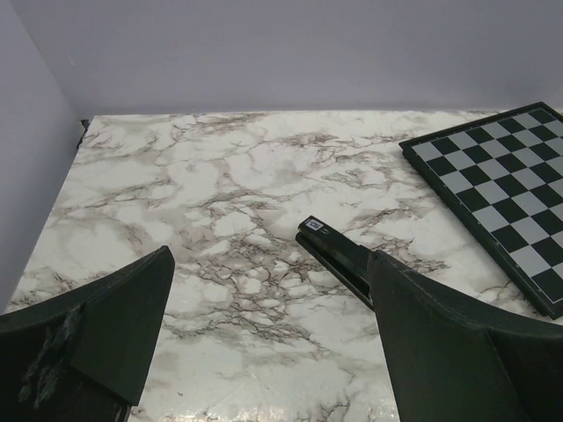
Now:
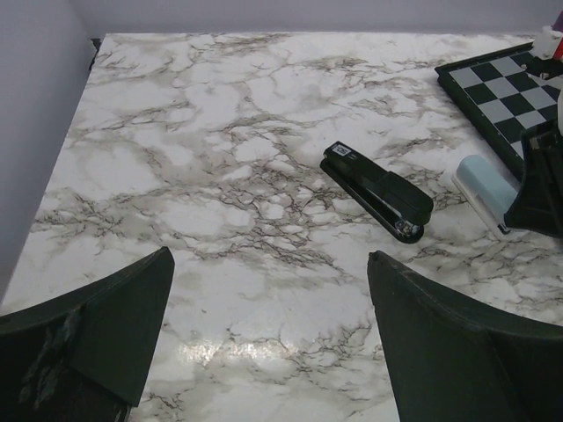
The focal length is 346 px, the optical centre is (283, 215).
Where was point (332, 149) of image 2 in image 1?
[305, 223]
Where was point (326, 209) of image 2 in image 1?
[302, 282]
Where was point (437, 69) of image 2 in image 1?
[401, 143]
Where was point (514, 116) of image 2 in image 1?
[473, 186]
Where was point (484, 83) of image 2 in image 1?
[444, 156]
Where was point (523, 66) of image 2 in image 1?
[478, 140]
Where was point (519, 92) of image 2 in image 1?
[476, 164]
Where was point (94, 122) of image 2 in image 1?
[78, 200]
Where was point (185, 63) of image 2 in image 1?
[167, 142]
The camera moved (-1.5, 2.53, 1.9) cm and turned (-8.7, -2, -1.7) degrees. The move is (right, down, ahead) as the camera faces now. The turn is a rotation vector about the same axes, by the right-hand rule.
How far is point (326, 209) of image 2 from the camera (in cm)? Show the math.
In image 1: (302, 282)
Lens distortion: small
With the camera's turn undone = (302, 282) rotated by (8.7, 2, 1.7) degrees = (313, 229)
Shift in y = 229 - 209 = 20 px
Pixels from centre = 229 - 215 = 14 px
Depth = (focal length · move down - pixels from centre · move ahead) / shift = (346 · 2.53 - 14 · 1.9) / 20 = (875.38 - 26.6) / 20 = 848.78 / 20 = 42.4 cm
